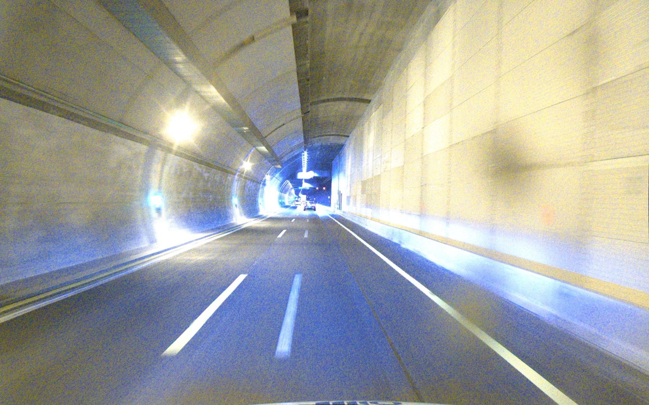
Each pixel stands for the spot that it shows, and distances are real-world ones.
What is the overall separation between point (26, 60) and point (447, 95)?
11462 mm

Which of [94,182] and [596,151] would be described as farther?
[94,182]

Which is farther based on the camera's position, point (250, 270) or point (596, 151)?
point (250, 270)

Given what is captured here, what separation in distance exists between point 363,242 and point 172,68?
9478 millimetres

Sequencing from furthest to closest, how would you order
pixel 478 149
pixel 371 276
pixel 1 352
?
pixel 478 149
pixel 371 276
pixel 1 352

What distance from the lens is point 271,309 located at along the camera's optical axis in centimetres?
780

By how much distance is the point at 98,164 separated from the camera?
13.7 m

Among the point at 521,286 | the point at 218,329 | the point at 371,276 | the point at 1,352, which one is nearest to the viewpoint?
the point at 1,352

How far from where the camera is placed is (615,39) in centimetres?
736

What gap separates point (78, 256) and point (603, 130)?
10.6 m

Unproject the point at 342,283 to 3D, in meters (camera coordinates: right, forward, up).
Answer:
(0.24, 10.28, -1.52)

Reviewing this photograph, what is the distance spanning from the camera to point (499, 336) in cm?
664

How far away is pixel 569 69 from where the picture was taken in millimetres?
8598

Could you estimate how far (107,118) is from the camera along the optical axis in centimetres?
1331

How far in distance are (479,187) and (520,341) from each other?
7477 millimetres

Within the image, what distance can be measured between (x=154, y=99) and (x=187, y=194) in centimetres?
835

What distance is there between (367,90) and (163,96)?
19281 mm

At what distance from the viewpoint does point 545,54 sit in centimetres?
956

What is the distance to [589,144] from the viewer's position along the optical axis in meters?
7.91

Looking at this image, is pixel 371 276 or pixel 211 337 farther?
pixel 371 276

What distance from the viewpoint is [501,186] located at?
11588 mm

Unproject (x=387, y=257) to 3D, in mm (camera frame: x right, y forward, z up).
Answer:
(1614, 15322, -1558)

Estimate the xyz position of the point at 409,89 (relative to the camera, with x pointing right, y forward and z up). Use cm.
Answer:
(339, 2318, 445)
